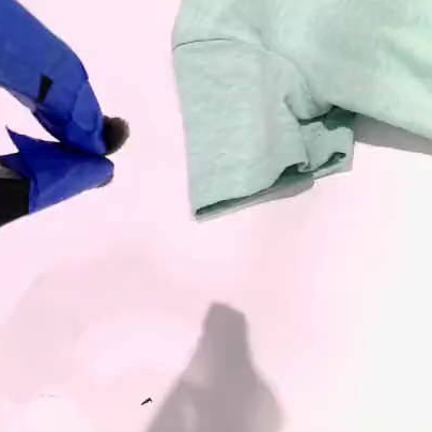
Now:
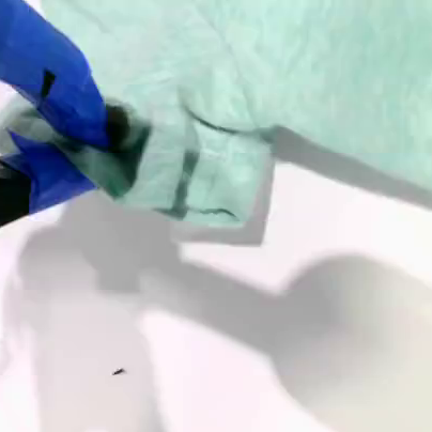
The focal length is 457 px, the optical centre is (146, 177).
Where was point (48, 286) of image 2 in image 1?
[91, 318]
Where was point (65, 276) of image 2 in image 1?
[104, 307]
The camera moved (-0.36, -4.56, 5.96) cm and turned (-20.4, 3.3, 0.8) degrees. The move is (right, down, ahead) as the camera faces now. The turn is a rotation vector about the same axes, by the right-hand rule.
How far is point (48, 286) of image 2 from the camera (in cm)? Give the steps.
In image 1: (91, 318)
Lens distortion: too large to triangulate
Depth ≈ 15.2 cm
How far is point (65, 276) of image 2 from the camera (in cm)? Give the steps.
In image 1: (104, 307)
Lens distortion: too large to triangulate
Depth ≈ 14.8 cm
